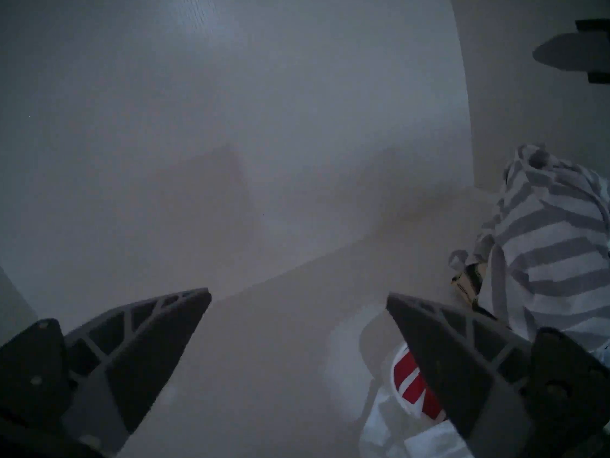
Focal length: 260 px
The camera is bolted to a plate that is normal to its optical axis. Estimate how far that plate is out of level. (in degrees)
63
